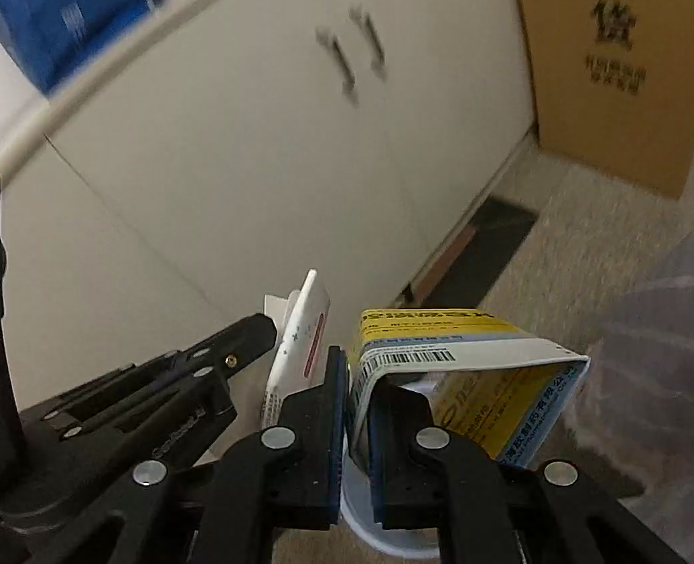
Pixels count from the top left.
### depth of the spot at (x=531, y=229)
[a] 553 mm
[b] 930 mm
b

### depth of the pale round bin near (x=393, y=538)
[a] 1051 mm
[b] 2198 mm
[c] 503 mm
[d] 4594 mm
c

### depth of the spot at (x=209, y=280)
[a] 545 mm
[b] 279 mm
a

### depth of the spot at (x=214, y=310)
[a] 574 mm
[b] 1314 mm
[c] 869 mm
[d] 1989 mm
a

